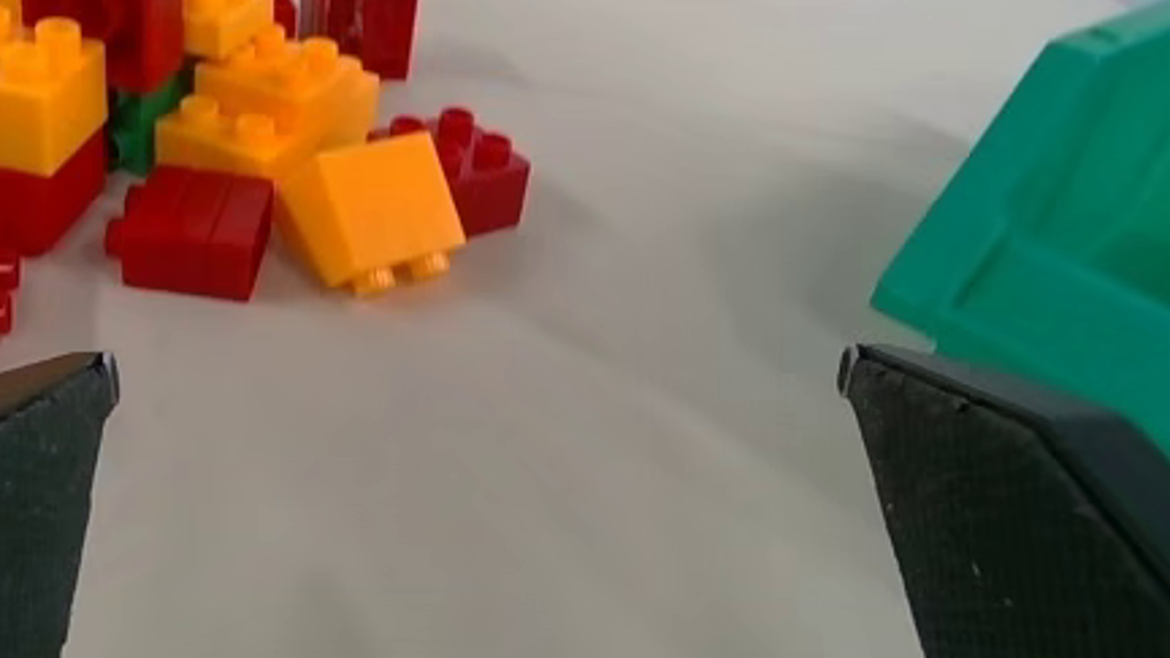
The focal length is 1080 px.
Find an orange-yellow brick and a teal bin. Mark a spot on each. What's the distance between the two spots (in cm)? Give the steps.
Orange-yellow brick: at (369, 209), depth ≈ 23.9 cm
Teal bin: at (1114, 250), depth ≈ 31.7 cm
Difference across the image ≈ 21.7 cm
Depth difference = 31.7 − 23.9 = 7.8 cm
Straight-line distance = √(difference across the image² + depth difference²) = √(21.7² + 7.8²) = 23.1 cm
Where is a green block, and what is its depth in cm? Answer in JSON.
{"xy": [134, 115], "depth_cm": 25.0}
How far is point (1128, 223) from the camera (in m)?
0.322
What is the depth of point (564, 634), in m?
0.179
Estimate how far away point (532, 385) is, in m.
0.236
